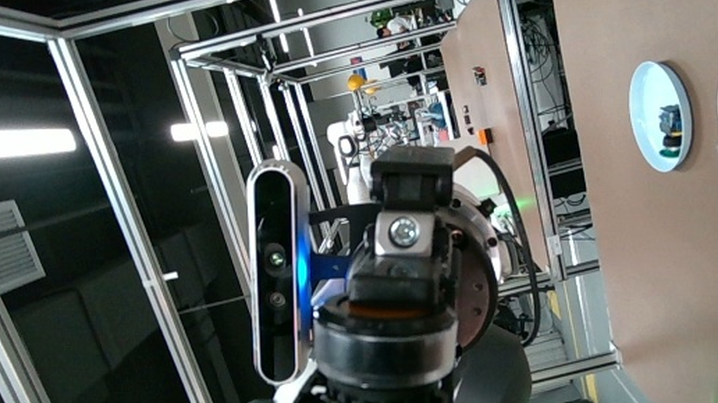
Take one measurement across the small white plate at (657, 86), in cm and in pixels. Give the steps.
Real span ~ 17.9 cm
Edge pixels: (653, 62), (669, 172)
Apparent span = sqrt((669 - 653)**2 + (172 - 62)**2) = 111 px
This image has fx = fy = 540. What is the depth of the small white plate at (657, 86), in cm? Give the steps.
Depth = focal length * real span / apparent span = 540 * 17.9 / 111 = 87.1 cm
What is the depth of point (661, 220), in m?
0.99
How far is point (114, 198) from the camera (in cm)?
128.1
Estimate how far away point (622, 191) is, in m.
1.15
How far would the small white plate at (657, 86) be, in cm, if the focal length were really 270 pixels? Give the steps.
Depth = focal length * real span / apparent span = 270 * 17.9 / 111 = 43.5 cm
